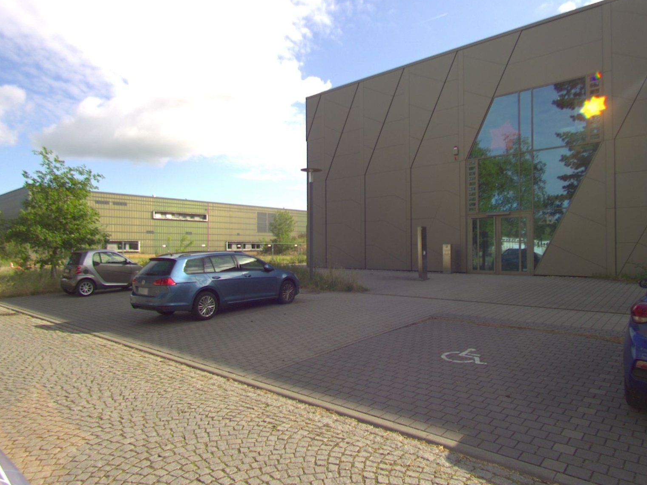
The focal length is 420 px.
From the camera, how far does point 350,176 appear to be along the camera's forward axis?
23.0m

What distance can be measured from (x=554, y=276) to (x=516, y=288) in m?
4.10

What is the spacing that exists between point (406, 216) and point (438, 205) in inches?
67.4

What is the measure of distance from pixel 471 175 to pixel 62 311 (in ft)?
52.2

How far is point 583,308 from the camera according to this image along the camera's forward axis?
9.26m

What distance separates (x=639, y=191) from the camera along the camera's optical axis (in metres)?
14.6

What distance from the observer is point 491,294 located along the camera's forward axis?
12014 millimetres

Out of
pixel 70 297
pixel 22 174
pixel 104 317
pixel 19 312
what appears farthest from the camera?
pixel 22 174

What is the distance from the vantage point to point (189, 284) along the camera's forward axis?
908 cm

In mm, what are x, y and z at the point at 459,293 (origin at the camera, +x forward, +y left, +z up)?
(12565, -4058, -1454)

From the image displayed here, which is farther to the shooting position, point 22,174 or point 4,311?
point 22,174

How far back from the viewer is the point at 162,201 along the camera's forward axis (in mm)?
75480

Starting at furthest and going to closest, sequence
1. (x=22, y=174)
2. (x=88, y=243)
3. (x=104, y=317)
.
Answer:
(x=88, y=243) > (x=22, y=174) > (x=104, y=317)

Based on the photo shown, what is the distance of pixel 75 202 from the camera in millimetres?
16923

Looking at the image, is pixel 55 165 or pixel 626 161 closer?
pixel 626 161

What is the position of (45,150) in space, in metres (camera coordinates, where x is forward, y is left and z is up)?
(17.59, 11.41, 3.69)

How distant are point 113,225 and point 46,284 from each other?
5835 cm

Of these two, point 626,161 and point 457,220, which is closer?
point 626,161

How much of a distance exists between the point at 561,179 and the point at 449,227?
26.0 metres

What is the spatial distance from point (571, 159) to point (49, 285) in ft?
126

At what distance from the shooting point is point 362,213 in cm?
2231

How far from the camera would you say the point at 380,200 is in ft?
71.2

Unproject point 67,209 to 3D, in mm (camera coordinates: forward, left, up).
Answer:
(16423, 9806, 1249)
